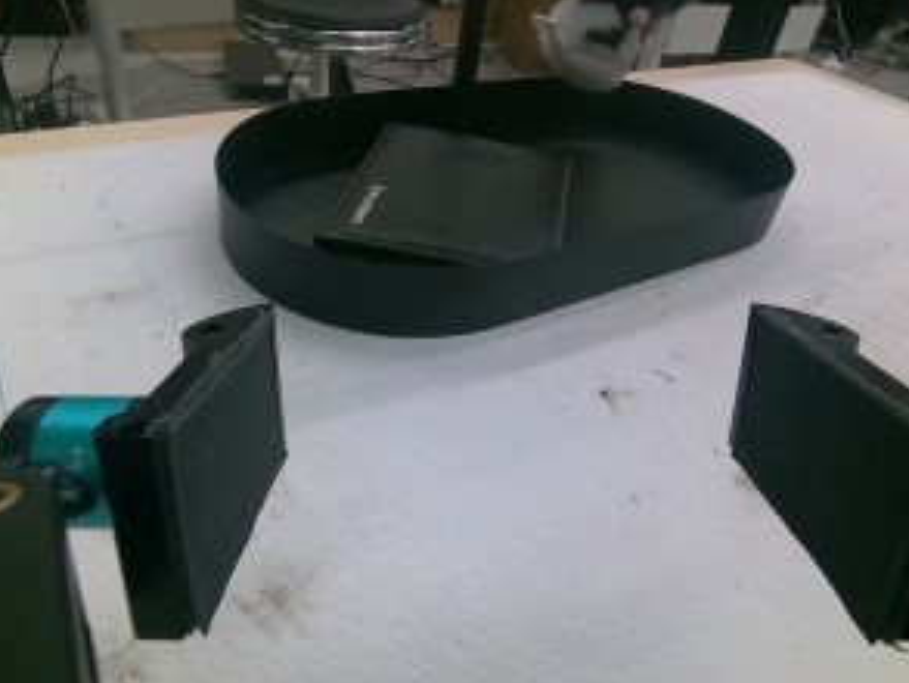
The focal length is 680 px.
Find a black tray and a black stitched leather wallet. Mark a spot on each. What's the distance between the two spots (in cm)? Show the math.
Black tray: pixel (680, 172), depth ≈ 38.7 cm
Black stitched leather wallet: pixel (451, 200), depth ≈ 29.4 cm
Offset across the image ≈ 13.7 cm
Depth offset = 38.7 − 29.4 = 9.3 cm
Distance = √(offset across the image² + depth offset²) = √(13.7² + 9.3²) = 16.6 cm
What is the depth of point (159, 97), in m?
1.931
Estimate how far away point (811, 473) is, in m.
0.089
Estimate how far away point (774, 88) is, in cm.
55.4
